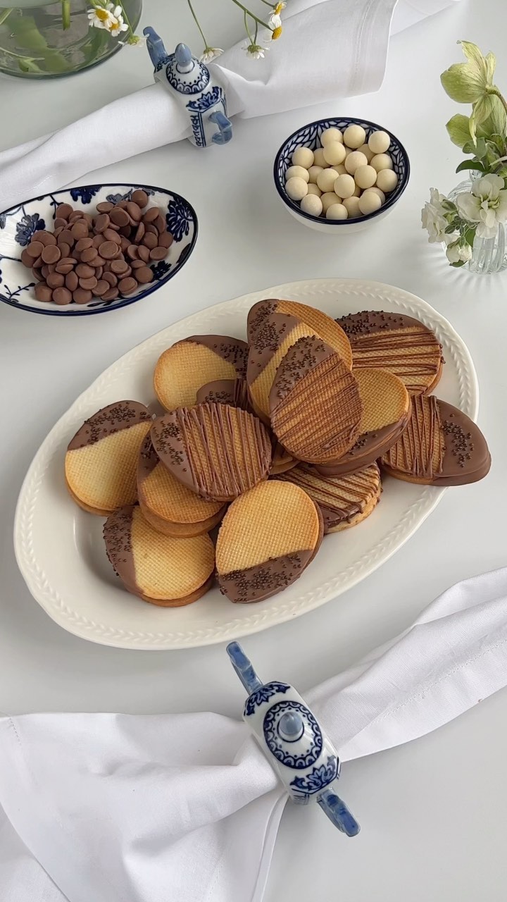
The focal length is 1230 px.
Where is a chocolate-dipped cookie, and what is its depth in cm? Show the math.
Position in the image: (315, 403)
Edge pixels: (307, 337), (322, 463)
Apparent size = sqrt((322 - 307)**2 + (463 - 337)**2) = 127 px
Physical size ~ 8.4 cm
Depth = focal length * physical size / apparent size = 1230 * 8.4 / 127 = 81.4 cm
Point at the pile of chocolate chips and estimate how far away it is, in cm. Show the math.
Position in the image: (98, 251)
Edge pixels: (34, 274), (165, 225)
Apparent size = sqrt((165 - 34)**2 + (274 - 225)**2) = 140 px
Physical size ~ 10.7 cm
Depth = focal length * physical size / apparent size = 1230 * 10.7 / 140 = 94.0 cm
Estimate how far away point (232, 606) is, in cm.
79.4
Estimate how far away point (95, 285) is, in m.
0.917
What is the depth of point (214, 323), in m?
0.908
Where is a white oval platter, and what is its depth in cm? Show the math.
Position in the image: (209, 618)
Edge pixels: (36, 600), (465, 347)
Apparent size = sqrt((465 - 36)**2 + (600 - 347)**2) = 498 px
Physical size ~ 33.3 cm
Depth = focal length * physical size / apparent size = 1230 * 33.3 / 498 = 82.2 cm
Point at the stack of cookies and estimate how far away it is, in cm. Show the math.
Position in the image: (267, 447)
Edge pixels: (90, 512), (440, 372)
Apparent size = sqrt((440 - 90)**2 + (512 - 372)**2) = 377 px
Physical size ~ 25.0 cm
Depth = focal length * physical size / apparent size = 1230 * 25.0 / 377 = 81.6 cm
